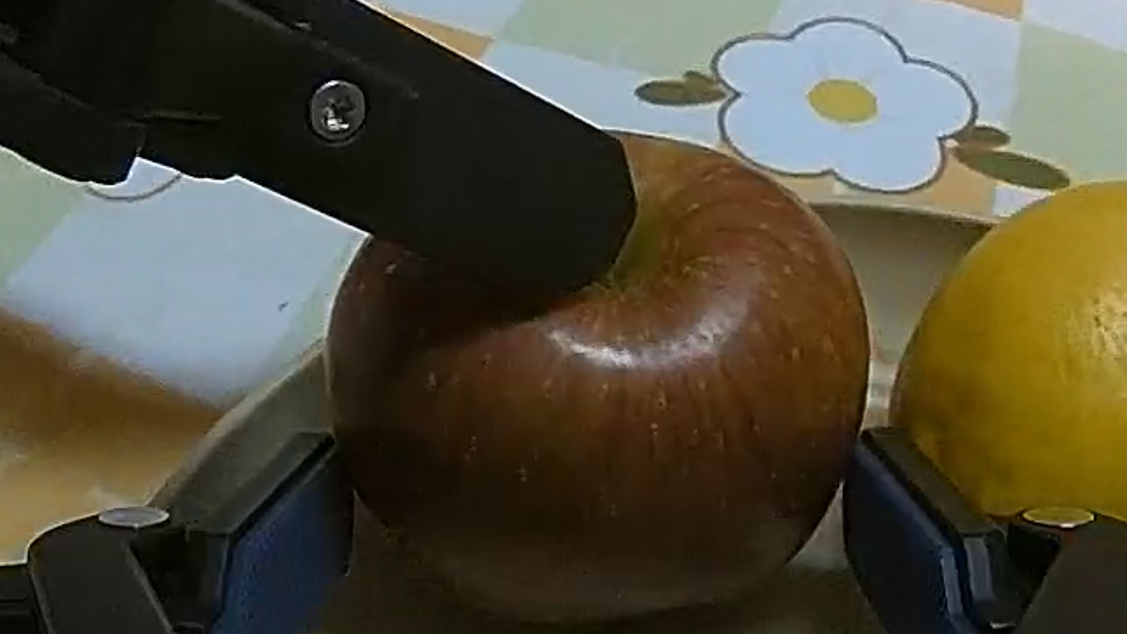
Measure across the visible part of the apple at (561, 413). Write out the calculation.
Actual span: about 5.7 cm
Edges: (359, 497), (858, 292)
Span in pixels = sqrt((858 - 359)^2 + (497 - 292)^2) = 539 px
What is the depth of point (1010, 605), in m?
0.095
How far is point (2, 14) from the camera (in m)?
0.070
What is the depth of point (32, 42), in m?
0.072
